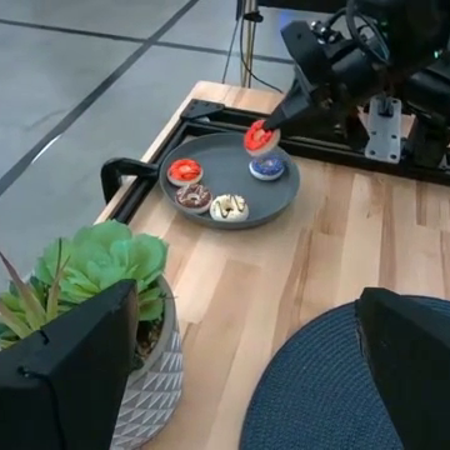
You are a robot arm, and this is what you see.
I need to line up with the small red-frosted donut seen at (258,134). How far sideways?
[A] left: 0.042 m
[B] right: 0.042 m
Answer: [B] right: 0.042 m
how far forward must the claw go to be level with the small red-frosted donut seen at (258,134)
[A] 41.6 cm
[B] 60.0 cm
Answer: [A] 41.6 cm
